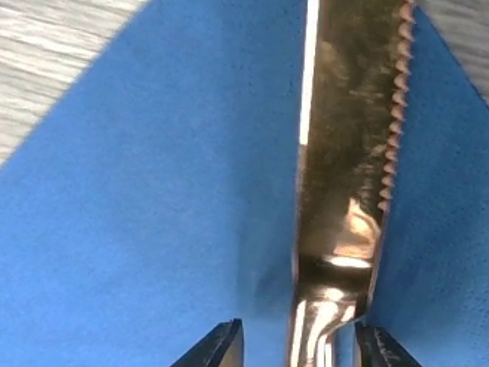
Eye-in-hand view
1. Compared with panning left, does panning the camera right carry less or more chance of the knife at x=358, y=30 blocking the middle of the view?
more
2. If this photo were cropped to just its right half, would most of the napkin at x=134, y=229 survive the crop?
no
